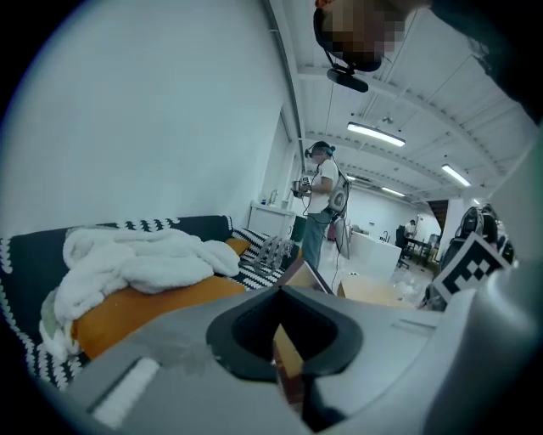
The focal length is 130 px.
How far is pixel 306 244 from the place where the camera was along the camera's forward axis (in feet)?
3.920

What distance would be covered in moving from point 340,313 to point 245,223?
145.6 centimetres

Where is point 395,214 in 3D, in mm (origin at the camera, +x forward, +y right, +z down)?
(3938, 4573, -379)

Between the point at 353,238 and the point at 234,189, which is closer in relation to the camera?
the point at 234,189

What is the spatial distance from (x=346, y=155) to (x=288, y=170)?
6.866ft

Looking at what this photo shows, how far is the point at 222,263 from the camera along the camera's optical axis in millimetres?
536

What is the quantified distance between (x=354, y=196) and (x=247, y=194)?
4.552m

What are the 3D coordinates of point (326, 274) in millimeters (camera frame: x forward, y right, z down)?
(1770, 717, 753)

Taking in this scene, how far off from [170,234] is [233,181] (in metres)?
0.755

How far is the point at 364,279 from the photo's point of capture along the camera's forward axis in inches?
31.53

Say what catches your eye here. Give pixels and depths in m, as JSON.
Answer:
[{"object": "person", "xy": [321, 204], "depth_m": 1.111}]

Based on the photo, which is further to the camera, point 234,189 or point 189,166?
point 234,189

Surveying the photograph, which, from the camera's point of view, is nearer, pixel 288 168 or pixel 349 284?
pixel 349 284

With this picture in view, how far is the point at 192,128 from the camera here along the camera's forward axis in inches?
20.79

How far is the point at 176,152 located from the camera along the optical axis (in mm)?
497

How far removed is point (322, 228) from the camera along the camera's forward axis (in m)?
1.147

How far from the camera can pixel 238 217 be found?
1.287 m

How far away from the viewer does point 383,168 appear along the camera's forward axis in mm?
3344
